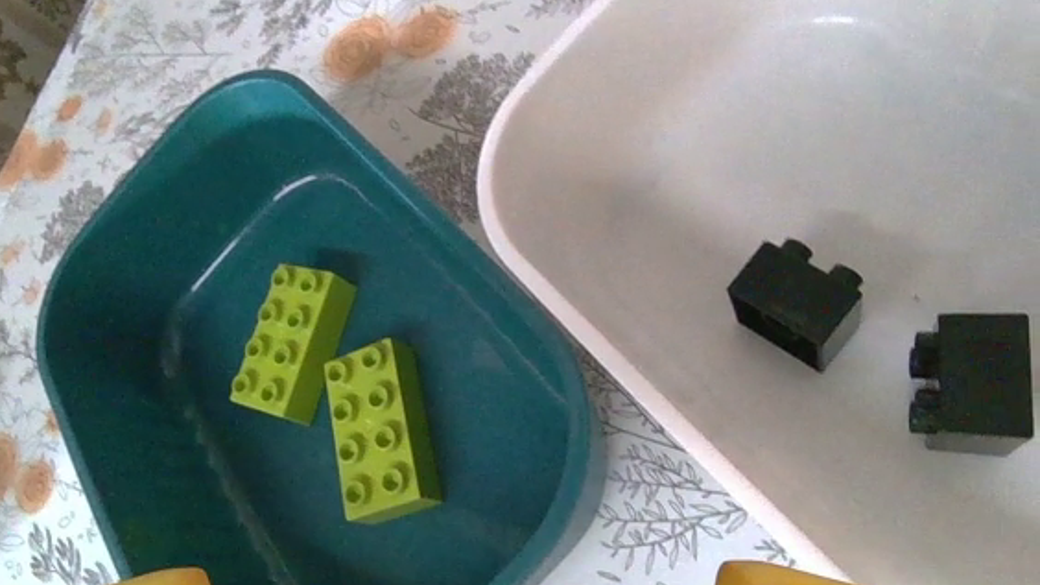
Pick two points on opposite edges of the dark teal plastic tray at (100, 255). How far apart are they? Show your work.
True size ~ 16.4 cm
Opposite edges: (117, 568), (473, 244)
Size in pixels = sqrt((473 - 117)**2 + (568 - 244)**2) = 481 px
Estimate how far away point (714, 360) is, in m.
0.241
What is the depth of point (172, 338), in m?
0.356
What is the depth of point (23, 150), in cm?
49.3
